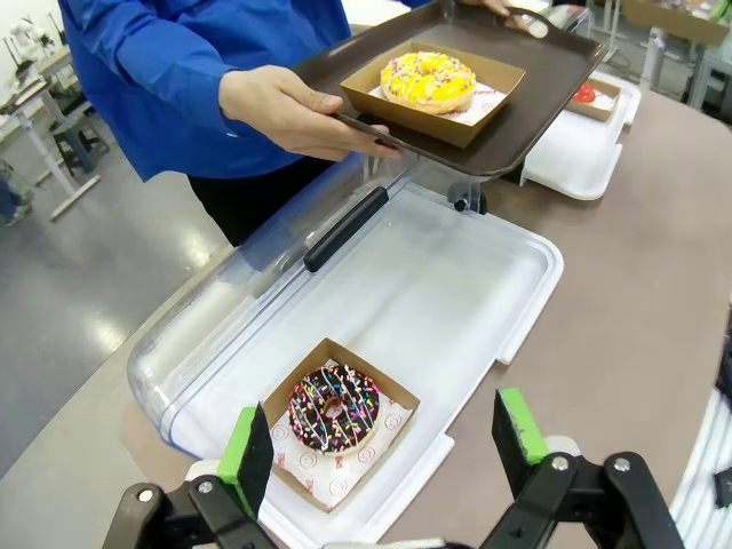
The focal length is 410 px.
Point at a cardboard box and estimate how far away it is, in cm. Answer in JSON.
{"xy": [496, 74], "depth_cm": 38.5}
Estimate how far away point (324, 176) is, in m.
0.390
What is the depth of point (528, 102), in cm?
39.3
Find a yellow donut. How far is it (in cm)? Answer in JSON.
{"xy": [430, 82], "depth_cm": 36.3}
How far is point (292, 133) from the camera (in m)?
0.336
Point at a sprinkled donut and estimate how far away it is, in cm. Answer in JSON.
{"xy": [334, 403], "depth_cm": 39.6}
